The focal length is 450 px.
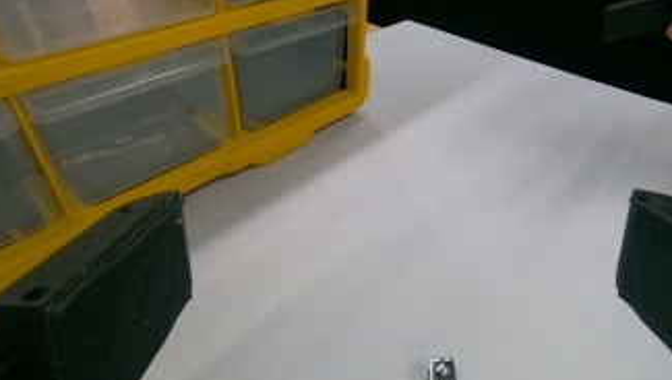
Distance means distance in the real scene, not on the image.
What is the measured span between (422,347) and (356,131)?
0.21m

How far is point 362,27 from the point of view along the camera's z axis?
37.0 cm

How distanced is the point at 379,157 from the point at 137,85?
189 mm

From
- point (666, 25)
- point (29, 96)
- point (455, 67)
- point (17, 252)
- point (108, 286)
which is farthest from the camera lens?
point (455, 67)

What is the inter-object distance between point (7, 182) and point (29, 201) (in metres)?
0.02

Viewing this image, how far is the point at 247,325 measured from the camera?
248 millimetres

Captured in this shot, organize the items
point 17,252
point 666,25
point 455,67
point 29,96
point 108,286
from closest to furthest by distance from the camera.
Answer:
point 108,286 → point 29,96 → point 17,252 → point 666,25 → point 455,67

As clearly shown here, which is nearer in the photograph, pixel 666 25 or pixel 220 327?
pixel 220 327

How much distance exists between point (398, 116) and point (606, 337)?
0.25m

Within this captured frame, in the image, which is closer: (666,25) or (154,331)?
(154,331)

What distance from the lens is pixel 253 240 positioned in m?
0.30

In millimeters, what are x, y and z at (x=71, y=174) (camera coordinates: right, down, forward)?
(-153, -9, 266)

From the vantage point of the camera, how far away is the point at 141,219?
80 mm

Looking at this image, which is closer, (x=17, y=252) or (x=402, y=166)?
(x=17, y=252)

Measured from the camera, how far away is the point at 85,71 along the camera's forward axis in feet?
0.78

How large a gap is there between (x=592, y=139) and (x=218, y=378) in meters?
0.36

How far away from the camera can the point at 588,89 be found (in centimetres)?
46.5

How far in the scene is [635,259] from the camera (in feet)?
0.27

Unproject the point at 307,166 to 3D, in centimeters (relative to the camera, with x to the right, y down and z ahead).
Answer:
(-2.3, -1.9, 35.9)

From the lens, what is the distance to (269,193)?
1.093 ft

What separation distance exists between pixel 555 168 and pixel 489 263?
0.427 ft

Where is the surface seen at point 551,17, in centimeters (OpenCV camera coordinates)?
(38.0, -30.5, 76.5)

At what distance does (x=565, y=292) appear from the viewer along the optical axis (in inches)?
10.38
